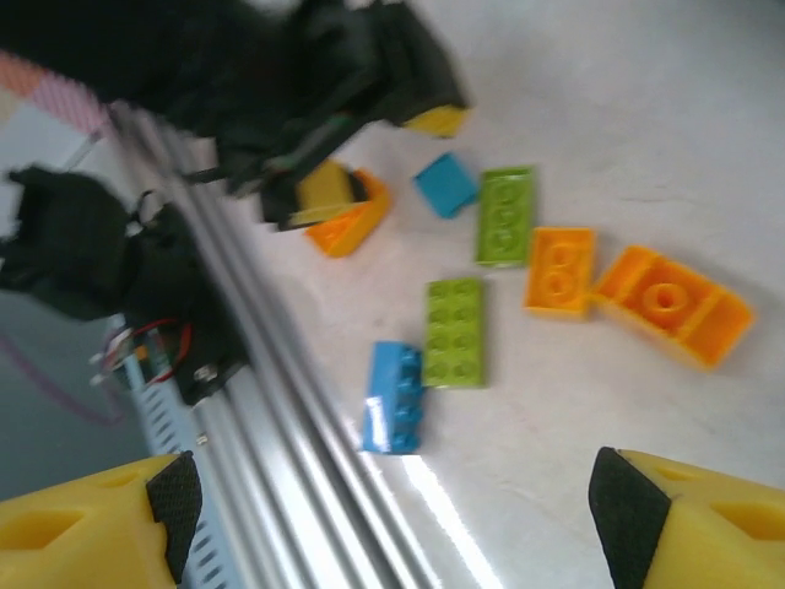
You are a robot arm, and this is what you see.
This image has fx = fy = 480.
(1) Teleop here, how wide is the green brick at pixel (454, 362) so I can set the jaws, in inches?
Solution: 1.3
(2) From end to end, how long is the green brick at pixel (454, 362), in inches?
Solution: 2.5
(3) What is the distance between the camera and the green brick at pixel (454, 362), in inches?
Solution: 10.8
